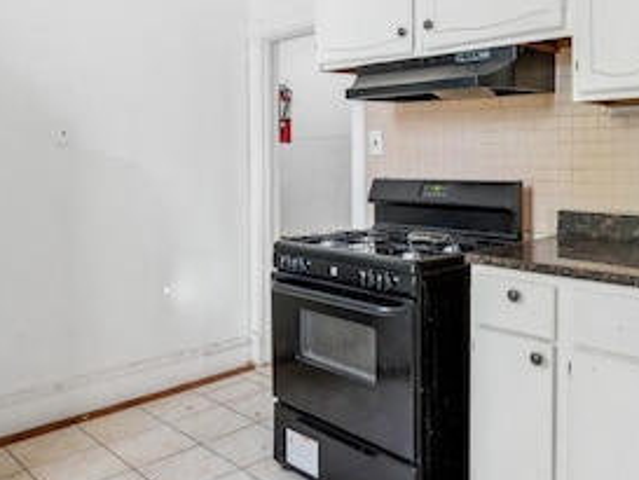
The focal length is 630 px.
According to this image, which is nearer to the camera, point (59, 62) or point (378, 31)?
point (378, 31)

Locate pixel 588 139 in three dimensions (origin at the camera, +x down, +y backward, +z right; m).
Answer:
(-0.37, -2.22, 0.99)

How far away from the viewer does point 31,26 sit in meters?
2.79

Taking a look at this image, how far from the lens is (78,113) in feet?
9.73

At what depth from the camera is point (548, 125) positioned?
234 centimetres

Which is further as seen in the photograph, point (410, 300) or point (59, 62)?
point (59, 62)

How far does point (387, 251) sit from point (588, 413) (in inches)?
31.3

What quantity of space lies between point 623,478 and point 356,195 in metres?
1.84

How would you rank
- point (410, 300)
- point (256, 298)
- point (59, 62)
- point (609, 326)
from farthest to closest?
point (256, 298)
point (59, 62)
point (410, 300)
point (609, 326)

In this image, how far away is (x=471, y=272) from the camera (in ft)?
6.45

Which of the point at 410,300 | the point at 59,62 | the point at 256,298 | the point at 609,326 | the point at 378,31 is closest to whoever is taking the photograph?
the point at 609,326

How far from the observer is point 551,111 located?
2328mm

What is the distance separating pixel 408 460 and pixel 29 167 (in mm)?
2034

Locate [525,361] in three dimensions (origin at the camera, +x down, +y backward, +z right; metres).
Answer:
(0.35, -1.83, 0.61)

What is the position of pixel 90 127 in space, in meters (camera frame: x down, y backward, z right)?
(-0.54, -3.01, -1.08)

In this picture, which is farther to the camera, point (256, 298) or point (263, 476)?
point (256, 298)

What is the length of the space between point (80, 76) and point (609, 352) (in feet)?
8.31

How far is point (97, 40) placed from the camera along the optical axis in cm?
300

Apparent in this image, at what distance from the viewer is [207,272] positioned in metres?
3.53

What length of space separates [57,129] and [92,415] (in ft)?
4.47

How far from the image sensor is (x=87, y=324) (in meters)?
3.08

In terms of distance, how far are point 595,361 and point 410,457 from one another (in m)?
0.67

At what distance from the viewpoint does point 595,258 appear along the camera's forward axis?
5.89ft
